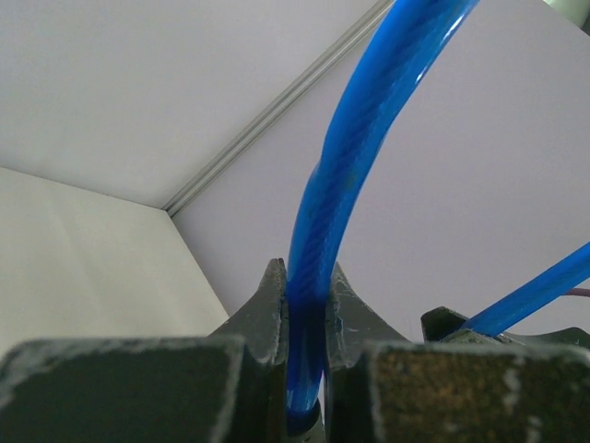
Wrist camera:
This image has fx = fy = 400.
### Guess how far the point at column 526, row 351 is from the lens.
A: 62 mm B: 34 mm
B: 34 mm

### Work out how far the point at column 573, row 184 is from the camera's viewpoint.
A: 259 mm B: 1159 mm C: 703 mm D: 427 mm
C: 703 mm

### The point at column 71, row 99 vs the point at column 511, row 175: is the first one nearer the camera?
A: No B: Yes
B: Yes

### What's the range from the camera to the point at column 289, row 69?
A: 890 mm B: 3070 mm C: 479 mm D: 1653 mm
A: 890 mm

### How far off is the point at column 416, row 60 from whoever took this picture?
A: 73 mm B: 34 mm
A: 73 mm

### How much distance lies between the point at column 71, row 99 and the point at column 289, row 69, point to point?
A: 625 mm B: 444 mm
B: 444 mm

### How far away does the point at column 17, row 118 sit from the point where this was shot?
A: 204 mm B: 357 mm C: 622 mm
C: 622 mm

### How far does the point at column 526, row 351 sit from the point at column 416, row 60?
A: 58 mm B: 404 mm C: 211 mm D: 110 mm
A: 58 mm

